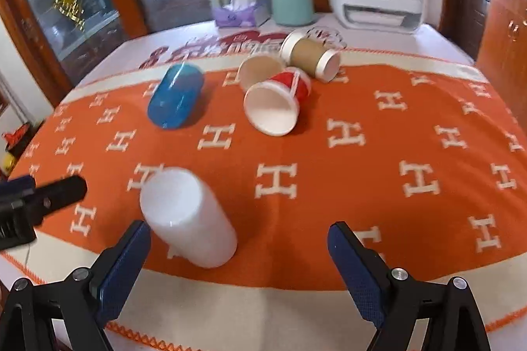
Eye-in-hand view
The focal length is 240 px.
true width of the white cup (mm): 54
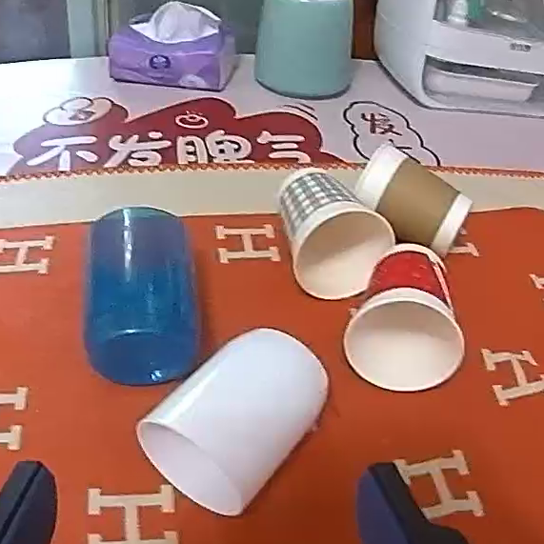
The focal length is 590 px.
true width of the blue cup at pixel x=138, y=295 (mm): 69
